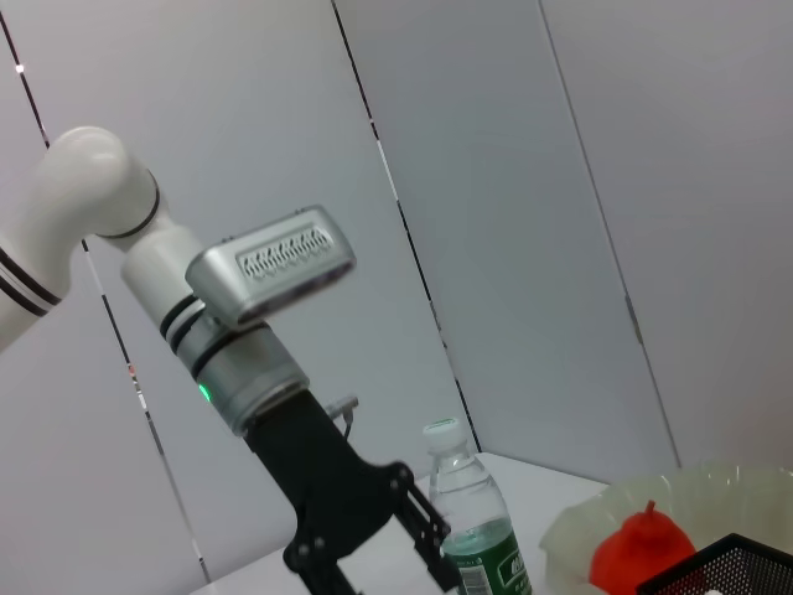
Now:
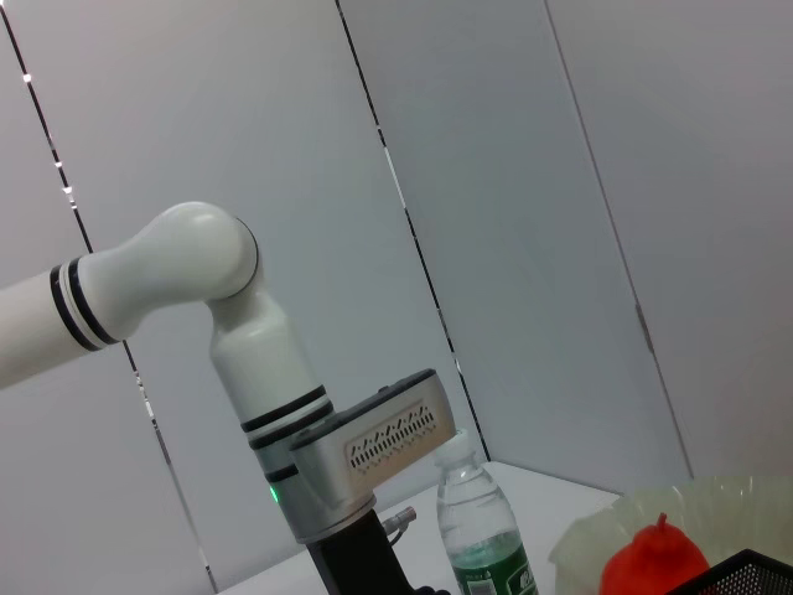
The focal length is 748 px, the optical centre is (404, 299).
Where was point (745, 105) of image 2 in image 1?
[733, 99]
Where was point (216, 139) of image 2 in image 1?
[209, 131]
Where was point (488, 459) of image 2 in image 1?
[480, 450]
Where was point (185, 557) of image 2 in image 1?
[178, 547]
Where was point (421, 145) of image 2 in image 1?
[414, 138]
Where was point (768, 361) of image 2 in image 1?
[755, 351]
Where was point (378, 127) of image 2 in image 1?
[371, 120]
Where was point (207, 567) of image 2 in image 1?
[200, 558]
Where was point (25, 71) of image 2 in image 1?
[18, 62]
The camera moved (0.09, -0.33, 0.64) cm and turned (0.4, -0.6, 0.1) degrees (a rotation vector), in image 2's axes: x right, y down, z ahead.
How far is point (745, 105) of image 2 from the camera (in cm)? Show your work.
Match in image 1: (733, 99)
Lens distortion: small
Without the rotation = (733, 99) rotated by (-0.4, 0.6, -0.1) degrees = (741, 103)
Disparity in x = 741 − 745 = -4 px, too small to triangulate
Depth ≈ 53.0 cm
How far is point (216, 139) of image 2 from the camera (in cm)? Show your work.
Match in image 1: (209, 131)
Lens distortion: small
Without the rotation = (209, 131) rotated by (-0.4, 0.6, -0.1) degrees = (217, 137)
Disparity in y = 137 − 139 = -2 px, too small to triangulate
Depth ≈ 96.0 cm
